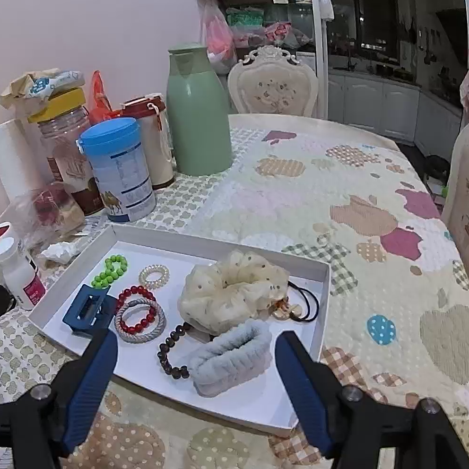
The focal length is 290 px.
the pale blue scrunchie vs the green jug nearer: the pale blue scrunchie
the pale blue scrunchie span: 79mm
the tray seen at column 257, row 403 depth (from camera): 249mm
